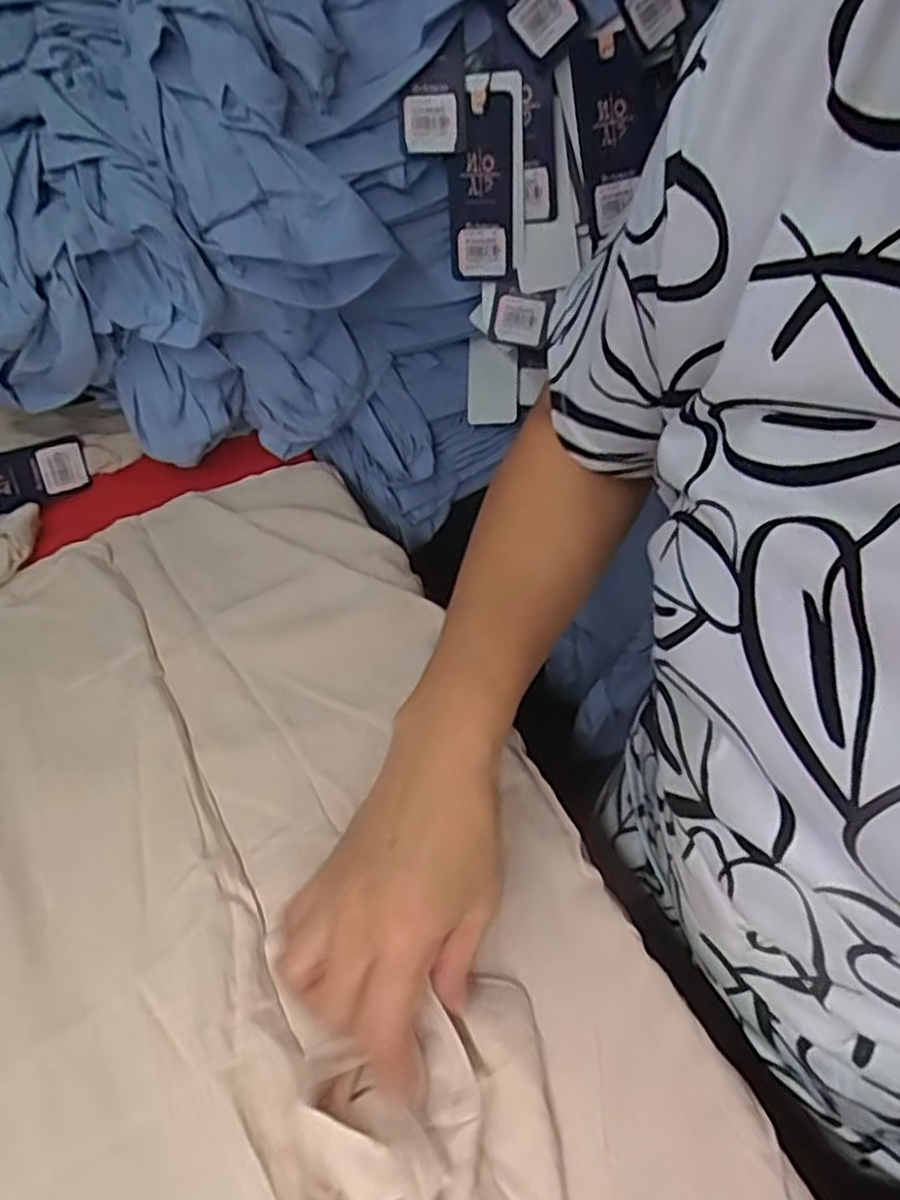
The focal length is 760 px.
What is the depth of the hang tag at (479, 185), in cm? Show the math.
Endpoints: (486, 88), (485, 282)
Real size ≈ 13.6 cm
Size in the image = √((486 − 485)² + (282 − 88)²) = 194 px
Depth = focal length × real size ÷ size in the image = 760 × 13.6 ÷ 194 = 53.3 cm
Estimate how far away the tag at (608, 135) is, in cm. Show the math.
Endpoints: (580, 36), (603, 240)
Real size ≈ 13.9 cm
Size in the image = √((603 − 580)² + (240 − 36)²) = 205 px
Depth = focal length × real size ÷ size in the image = 760 × 13.9 ÷ 205 = 51.5 cm
